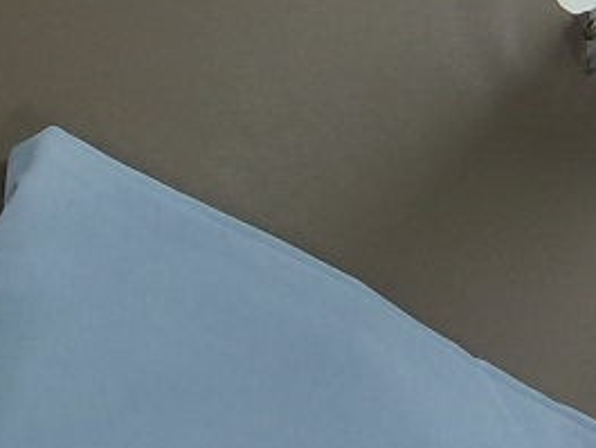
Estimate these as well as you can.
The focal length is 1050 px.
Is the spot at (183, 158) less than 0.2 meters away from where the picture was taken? No.
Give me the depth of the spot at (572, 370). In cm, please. 36.7 centimeters.
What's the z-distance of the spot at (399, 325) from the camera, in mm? 329 millimeters.
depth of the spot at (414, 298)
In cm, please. 33.9 centimeters.
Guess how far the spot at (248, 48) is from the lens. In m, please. 0.337 meters.
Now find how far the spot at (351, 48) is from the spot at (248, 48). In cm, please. 4.4 centimeters.
